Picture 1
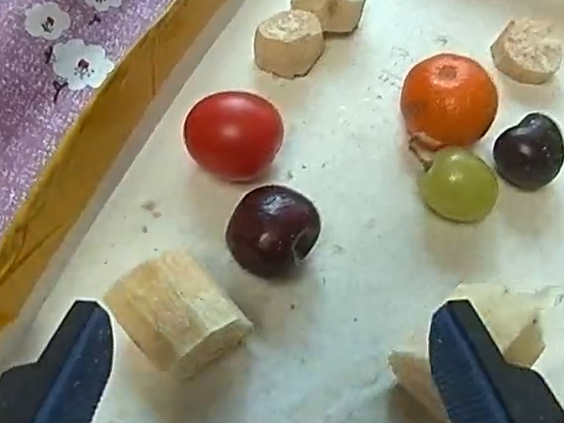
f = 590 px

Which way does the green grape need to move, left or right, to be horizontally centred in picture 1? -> left
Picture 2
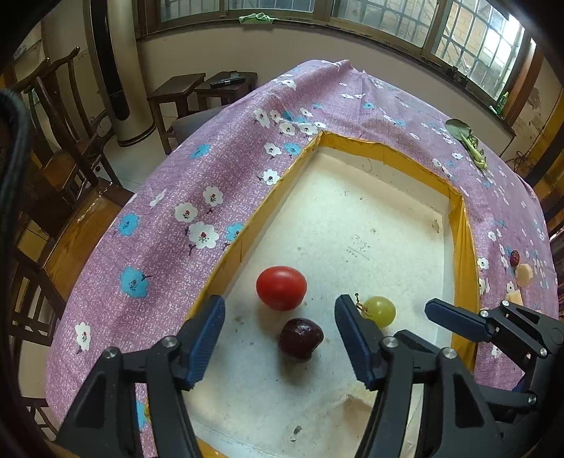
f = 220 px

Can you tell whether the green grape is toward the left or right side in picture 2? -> right
